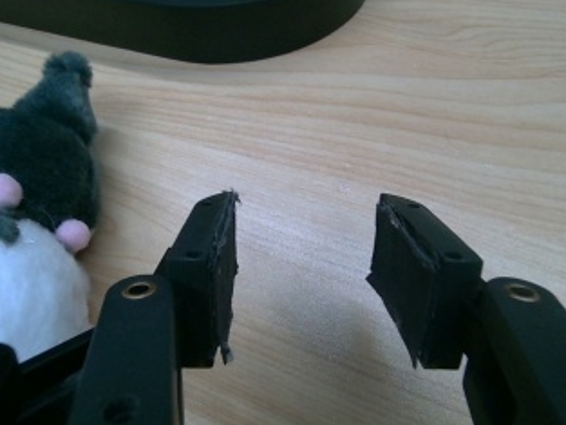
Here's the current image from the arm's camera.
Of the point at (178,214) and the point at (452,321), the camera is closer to the point at (452,321).
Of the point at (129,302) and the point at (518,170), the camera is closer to the point at (129,302).
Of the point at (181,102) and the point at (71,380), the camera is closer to the point at (71,380).
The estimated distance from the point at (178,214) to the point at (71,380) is 90 millimeters.
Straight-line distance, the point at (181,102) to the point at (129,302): 136 millimeters.
